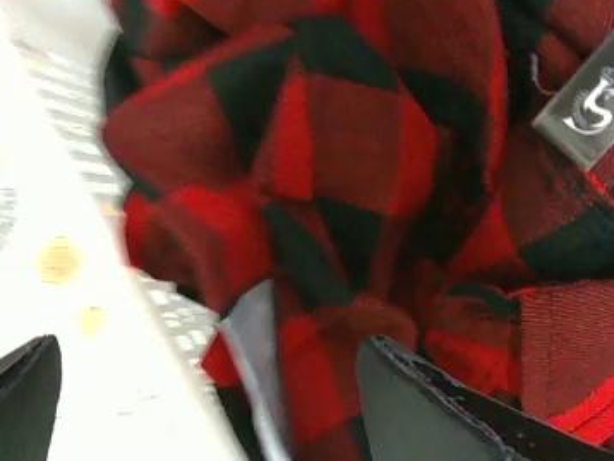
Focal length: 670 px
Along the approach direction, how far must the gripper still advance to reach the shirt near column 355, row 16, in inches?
Looks like 3.7in.

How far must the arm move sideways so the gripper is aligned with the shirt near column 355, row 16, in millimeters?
For the shirt near column 355, row 16: 41mm to the right.

